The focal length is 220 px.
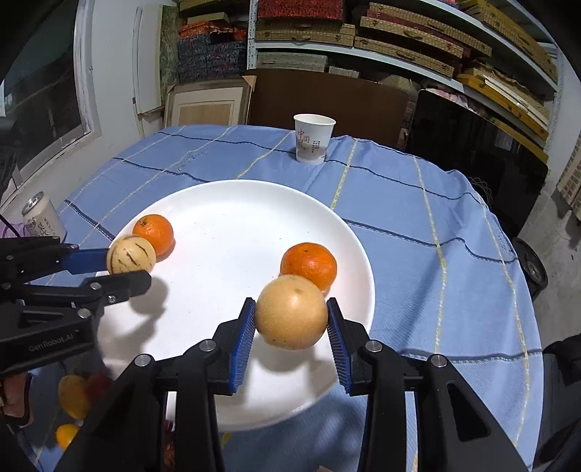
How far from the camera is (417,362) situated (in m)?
0.070

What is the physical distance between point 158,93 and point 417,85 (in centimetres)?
162.4

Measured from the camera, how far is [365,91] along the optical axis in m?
0.889

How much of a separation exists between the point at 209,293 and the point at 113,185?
1.107 feet

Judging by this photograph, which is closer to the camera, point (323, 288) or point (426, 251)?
point (323, 288)

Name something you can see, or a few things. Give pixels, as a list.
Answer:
- can (43, 218)

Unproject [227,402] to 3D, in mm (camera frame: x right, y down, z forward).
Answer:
(-44, 106, 122)

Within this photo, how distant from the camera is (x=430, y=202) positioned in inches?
13.51

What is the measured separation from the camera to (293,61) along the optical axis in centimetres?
91.3

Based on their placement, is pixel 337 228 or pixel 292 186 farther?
pixel 292 186

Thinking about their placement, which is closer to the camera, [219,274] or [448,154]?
[219,274]

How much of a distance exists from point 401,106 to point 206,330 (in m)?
1.234

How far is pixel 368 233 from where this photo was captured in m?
0.271

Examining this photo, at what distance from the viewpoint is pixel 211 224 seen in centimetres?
24.6

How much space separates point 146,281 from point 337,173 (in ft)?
1.115

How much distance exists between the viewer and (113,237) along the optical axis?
0.233 meters

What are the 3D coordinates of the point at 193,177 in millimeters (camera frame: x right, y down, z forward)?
(-166, -118, 336)

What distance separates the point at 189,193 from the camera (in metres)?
0.245
